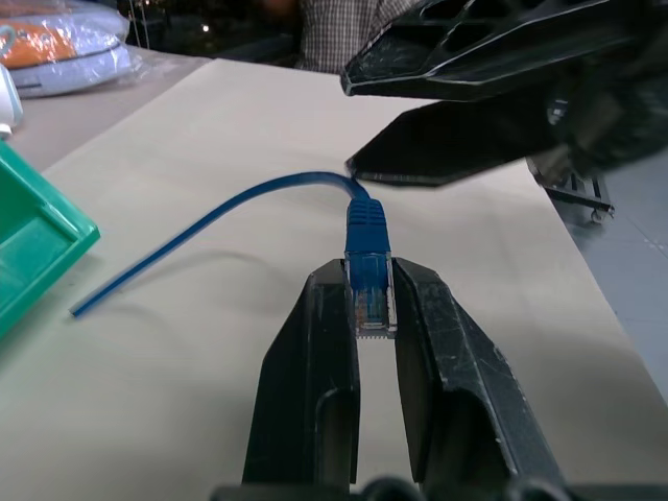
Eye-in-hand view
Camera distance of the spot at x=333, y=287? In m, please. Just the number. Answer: 0.080
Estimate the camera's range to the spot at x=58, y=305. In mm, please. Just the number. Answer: 195
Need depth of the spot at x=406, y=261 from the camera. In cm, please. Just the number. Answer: 9.6
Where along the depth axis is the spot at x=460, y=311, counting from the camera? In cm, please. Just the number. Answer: 7.5
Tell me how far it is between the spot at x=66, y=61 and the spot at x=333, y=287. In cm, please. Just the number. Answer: 44.8
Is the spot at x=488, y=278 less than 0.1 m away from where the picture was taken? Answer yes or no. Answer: no
